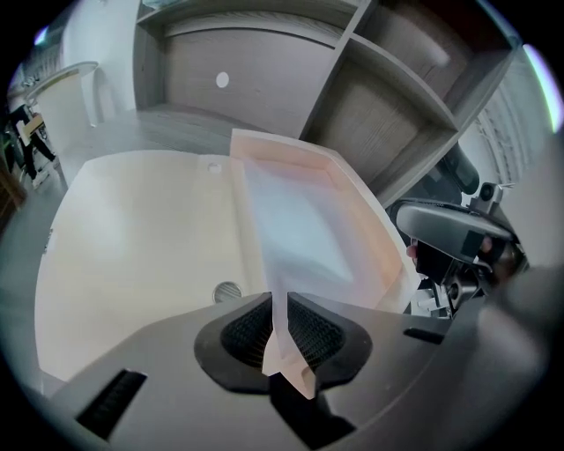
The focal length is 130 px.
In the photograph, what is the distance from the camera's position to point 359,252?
0.647 feet

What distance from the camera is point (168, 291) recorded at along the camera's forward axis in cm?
9.6

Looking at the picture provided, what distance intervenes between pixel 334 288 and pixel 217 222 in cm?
16.6

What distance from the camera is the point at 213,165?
0.662 ft

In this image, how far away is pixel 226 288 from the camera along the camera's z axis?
119 mm

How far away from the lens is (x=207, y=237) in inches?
5.48

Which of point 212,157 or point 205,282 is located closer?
point 205,282

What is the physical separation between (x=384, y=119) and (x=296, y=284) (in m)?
0.416

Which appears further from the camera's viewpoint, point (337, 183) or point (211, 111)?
point (211, 111)

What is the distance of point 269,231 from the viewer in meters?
0.169

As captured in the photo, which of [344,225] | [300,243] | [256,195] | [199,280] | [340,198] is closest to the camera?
[199,280]

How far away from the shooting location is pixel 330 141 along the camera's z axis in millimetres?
323

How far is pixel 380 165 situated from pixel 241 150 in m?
0.371

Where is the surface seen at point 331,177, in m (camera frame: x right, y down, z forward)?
(0.117, -0.110, 0.279)

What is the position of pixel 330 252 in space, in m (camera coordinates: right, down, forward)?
(0.073, 0.038, 0.182)

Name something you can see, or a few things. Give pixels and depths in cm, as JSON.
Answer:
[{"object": "round snap button", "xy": [228, 290], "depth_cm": 11.9}]

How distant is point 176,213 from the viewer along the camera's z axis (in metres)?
0.138

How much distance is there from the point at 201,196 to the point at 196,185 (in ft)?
0.078
